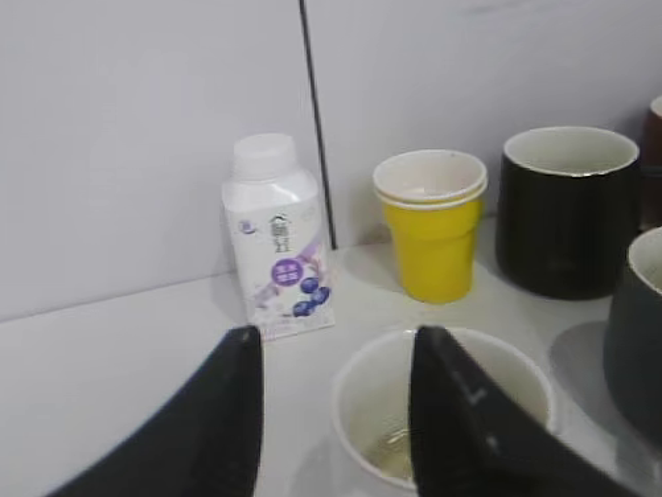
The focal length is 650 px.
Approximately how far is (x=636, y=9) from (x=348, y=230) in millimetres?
275

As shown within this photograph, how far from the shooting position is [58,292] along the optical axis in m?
0.471

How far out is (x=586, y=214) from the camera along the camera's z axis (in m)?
0.401

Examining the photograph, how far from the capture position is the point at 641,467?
12.34 inches

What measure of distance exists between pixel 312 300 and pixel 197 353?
8.0 centimetres

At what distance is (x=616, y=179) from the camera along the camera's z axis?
0.395 metres

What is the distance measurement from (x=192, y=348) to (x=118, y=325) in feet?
0.212

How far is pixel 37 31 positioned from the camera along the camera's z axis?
38.6 cm

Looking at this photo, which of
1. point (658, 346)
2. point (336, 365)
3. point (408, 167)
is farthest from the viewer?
point (408, 167)

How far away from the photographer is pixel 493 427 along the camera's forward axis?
0.279 feet

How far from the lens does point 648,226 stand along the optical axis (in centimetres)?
49.6

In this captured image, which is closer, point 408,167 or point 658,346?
point 658,346

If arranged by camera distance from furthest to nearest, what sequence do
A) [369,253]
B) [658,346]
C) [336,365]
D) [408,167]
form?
[369,253] → [408,167] → [336,365] → [658,346]

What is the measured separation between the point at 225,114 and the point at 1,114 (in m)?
0.140

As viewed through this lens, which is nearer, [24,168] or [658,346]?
[658,346]

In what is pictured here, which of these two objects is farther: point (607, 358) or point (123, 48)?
point (123, 48)

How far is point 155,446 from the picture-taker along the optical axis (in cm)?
8.1

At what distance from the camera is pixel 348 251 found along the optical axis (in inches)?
20.01

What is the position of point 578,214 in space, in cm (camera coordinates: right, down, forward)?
(15.1, -2.1, 40.2)

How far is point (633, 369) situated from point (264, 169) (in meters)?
0.215

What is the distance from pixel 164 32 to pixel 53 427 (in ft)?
0.801

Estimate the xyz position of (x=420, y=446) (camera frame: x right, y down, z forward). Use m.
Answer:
(0.015, 0.032, 0.110)

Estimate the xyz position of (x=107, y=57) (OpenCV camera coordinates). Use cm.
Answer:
(-14.1, -12.1, 40.3)
